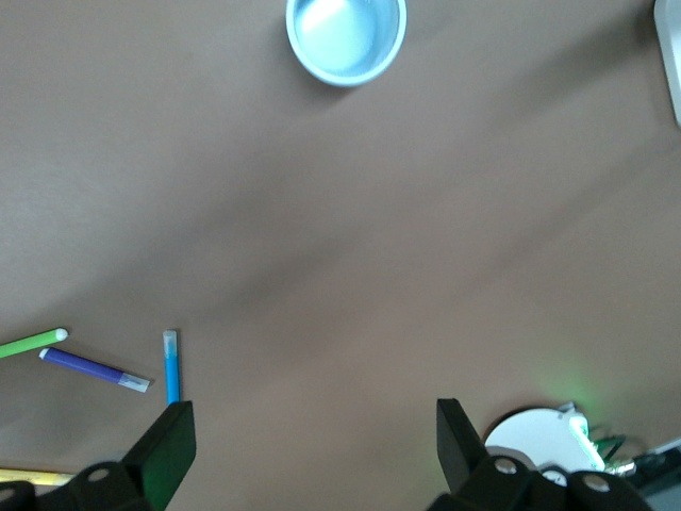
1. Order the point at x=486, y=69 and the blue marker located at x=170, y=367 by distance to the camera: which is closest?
It looks like the point at x=486, y=69 is nearer.
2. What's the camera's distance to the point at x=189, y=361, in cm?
Close to 54.2cm.
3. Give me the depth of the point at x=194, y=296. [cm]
50.1cm from the camera.
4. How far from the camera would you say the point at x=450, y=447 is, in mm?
Somewhere near 128mm.
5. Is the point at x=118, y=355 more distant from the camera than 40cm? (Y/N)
Y
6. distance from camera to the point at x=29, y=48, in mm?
The camera is 377mm from the point at x=29, y=48.
